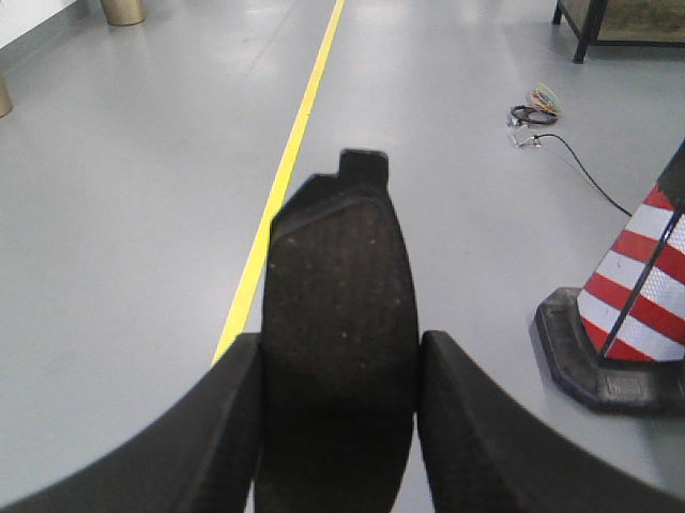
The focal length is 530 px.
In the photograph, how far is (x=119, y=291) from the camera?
1550mm

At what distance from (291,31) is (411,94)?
1.102 m

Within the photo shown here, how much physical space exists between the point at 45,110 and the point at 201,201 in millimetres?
1191

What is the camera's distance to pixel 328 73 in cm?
275.3

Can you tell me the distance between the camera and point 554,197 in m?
1.907

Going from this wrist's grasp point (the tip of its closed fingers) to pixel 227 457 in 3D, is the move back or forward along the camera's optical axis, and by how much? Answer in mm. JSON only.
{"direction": "back", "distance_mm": 40}

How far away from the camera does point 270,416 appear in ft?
0.405

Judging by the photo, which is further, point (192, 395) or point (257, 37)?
point (257, 37)

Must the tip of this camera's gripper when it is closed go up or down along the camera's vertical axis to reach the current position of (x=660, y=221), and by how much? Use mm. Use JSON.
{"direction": "up", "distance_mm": 67}

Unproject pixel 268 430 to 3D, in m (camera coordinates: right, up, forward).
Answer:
(-0.018, -0.046, 0.127)

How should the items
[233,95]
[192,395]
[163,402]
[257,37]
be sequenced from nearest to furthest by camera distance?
[192,395]
[163,402]
[233,95]
[257,37]

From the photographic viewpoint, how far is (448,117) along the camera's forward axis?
2.374 meters

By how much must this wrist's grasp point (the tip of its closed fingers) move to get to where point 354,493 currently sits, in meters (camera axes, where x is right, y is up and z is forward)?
(0.003, -0.036, 0.018)

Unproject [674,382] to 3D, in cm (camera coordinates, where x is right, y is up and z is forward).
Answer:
(77.7, -33.3, 123.9)

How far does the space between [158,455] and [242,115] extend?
95.62 inches

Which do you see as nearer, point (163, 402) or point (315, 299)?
point (315, 299)

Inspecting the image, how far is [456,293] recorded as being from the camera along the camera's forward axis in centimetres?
154.1

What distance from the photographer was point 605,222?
70.58 inches

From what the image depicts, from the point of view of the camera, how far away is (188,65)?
287.7cm

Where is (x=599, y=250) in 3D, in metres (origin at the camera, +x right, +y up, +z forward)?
(0.818, -0.034, 1.683)

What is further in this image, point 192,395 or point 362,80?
point 362,80

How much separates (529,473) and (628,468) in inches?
51.70

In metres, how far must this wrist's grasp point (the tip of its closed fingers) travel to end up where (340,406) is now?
0.008

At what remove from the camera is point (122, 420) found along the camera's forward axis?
1.229 m

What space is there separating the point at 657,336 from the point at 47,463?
4.533 feet

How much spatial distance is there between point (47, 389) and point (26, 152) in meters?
1.310

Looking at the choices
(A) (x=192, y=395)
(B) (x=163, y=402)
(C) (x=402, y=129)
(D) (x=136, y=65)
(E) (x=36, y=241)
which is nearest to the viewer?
(A) (x=192, y=395)
